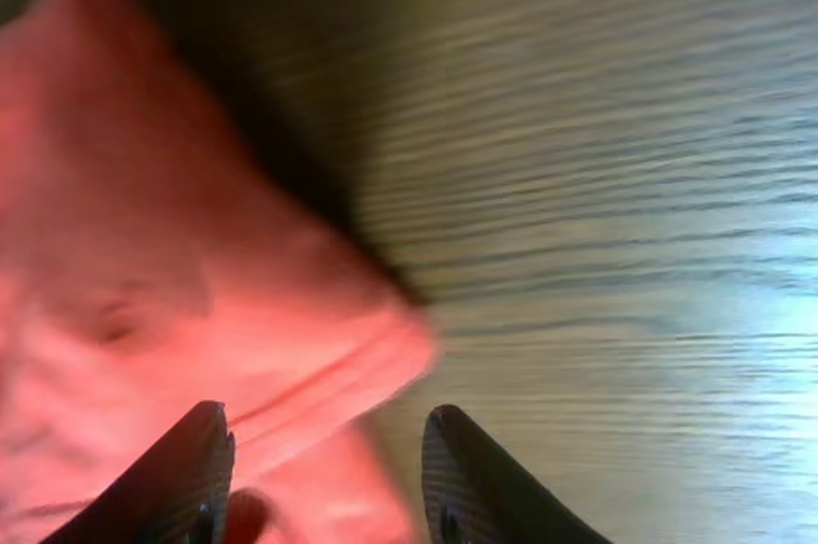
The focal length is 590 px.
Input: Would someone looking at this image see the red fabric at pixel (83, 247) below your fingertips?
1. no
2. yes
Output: 1
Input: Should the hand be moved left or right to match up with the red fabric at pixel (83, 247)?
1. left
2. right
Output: 1
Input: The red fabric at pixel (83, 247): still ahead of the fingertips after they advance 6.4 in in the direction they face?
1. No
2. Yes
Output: 1
